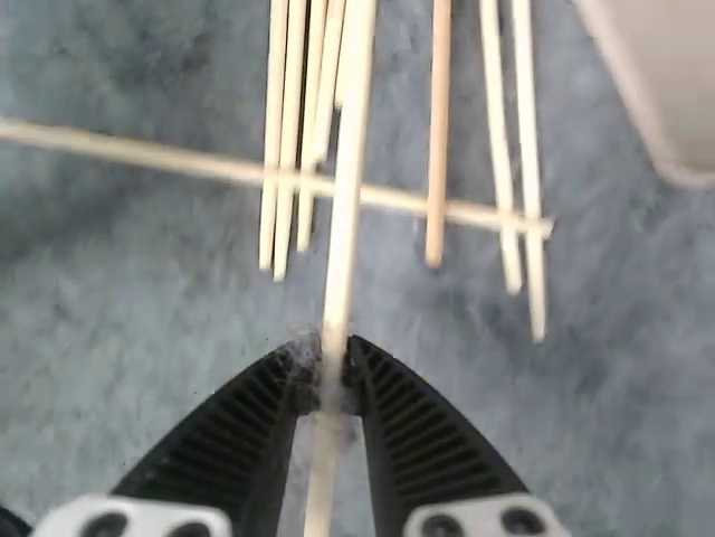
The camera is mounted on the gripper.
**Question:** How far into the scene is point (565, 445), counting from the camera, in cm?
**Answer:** Maybe 20.9 centimeters.

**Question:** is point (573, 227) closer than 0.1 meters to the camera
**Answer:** no

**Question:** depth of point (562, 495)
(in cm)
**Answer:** Approximately 21.2 centimeters.

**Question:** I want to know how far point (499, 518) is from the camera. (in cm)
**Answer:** Approximately 7.7 centimeters.

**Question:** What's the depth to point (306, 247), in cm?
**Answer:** Around 19.5 centimeters.

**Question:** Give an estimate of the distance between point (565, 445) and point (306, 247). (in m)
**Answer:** That's roughly 0.134 meters.

